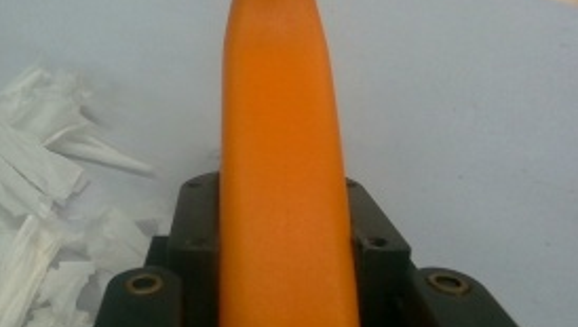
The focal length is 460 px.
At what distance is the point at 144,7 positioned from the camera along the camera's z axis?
231 mm

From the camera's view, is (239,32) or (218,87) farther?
(218,87)

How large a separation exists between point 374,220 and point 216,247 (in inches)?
1.20

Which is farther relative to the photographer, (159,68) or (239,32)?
(159,68)

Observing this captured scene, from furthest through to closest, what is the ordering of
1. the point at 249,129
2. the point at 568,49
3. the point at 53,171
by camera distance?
the point at 568,49 > the point at 53,171 > the point at 249,129

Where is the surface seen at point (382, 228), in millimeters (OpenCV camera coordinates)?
(17, 12, 86)

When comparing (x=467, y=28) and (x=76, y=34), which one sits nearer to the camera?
(x=76, y=34)

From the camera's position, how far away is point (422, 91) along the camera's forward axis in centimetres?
21.7

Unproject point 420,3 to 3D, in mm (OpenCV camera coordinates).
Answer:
(66, -82, 249)

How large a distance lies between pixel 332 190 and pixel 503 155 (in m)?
0.141

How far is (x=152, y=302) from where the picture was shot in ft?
0.211

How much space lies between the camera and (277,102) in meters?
0.093

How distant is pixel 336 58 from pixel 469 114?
0.064 metres

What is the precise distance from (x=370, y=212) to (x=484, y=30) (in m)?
0.184

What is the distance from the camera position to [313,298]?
0.074 meters

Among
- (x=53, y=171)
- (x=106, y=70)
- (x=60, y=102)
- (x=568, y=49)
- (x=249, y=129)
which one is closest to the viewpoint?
(x=249, y=129)

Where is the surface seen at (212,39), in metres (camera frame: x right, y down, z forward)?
(-0.038, -0.061, 0.224)

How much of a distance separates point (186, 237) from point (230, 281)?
1.1 centimetres

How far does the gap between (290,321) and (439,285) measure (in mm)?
24

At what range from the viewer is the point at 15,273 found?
0.132 meters

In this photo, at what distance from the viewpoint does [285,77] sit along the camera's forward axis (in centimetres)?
9.7

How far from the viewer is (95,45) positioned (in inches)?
8.46

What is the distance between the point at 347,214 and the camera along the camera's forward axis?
8.5 cm
